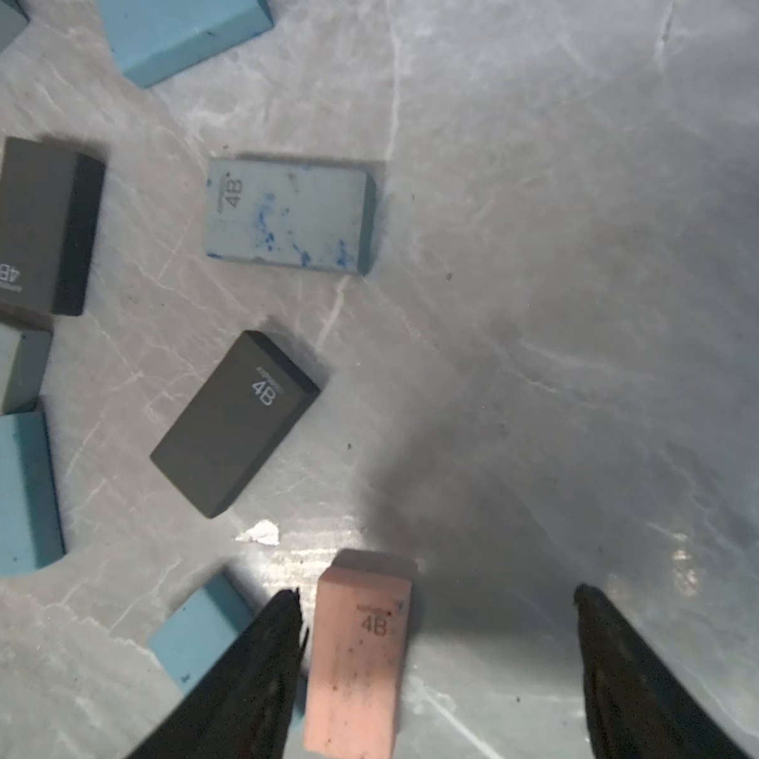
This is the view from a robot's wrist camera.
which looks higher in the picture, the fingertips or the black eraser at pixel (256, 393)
the black eraser at pixel (256, 393)
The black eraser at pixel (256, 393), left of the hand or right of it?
left
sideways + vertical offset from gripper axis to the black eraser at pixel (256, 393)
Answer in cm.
left 5.0 centimeters; up 3.1 centimeters
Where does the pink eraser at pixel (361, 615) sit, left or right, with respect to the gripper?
left
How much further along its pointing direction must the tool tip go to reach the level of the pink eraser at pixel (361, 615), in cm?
about 1.2 centimeters
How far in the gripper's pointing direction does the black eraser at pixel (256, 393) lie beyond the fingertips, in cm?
about 3.8 centimeters
